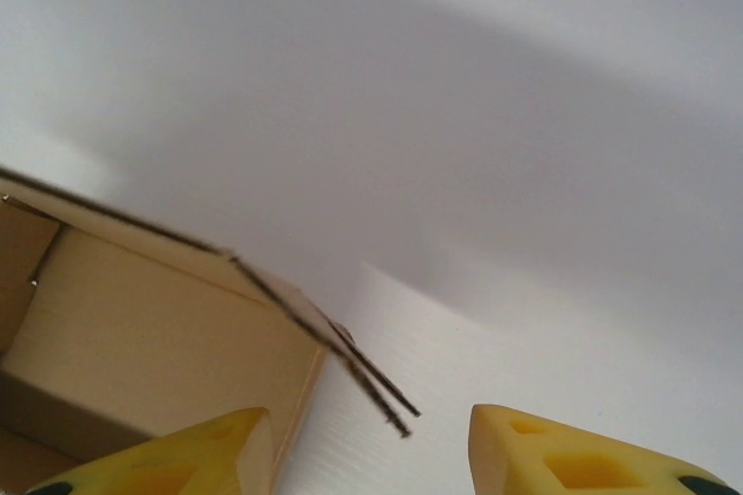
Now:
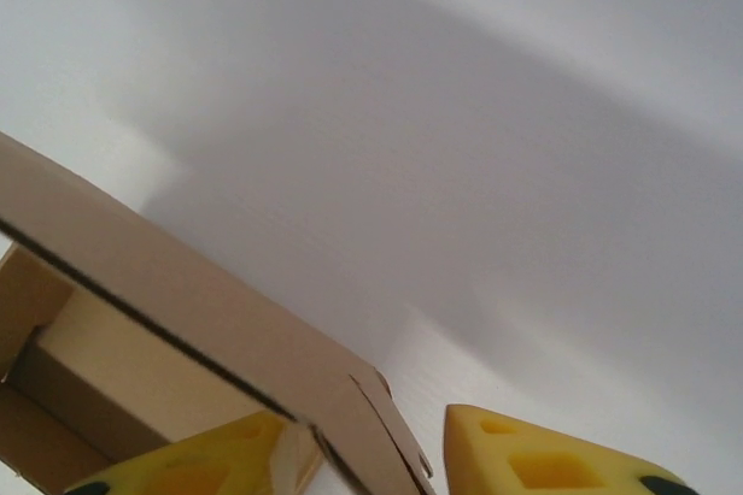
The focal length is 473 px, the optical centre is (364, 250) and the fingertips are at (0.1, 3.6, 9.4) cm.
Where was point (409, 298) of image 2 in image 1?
[364, 256]
